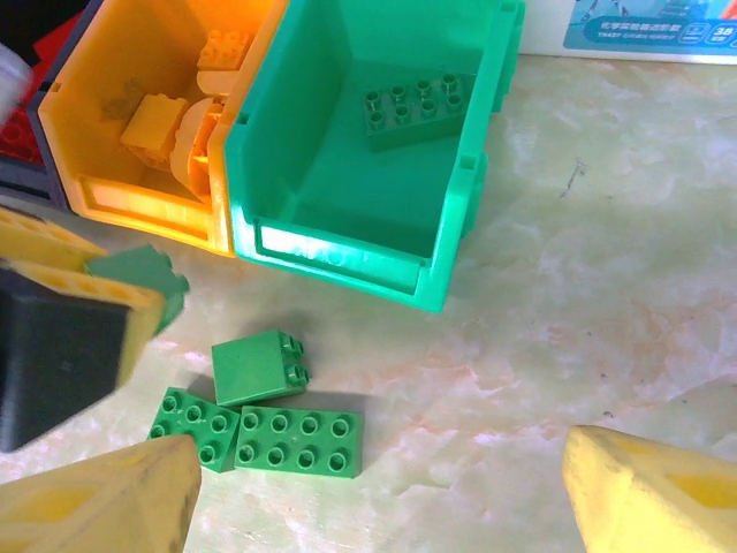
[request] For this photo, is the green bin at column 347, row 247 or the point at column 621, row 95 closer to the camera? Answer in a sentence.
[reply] The green bin at column 347, row 247 is closer to the camera.
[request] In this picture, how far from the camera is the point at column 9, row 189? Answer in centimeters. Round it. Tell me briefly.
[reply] 30 cm, roughly.
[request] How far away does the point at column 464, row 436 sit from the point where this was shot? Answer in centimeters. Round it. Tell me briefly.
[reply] Close to 23 cm.
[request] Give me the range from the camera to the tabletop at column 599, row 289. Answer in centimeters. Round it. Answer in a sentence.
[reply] The camera is 25 cm from the tabletop at column 599, row 289.
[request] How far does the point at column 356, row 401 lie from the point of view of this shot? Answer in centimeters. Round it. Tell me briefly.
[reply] 25 cm.
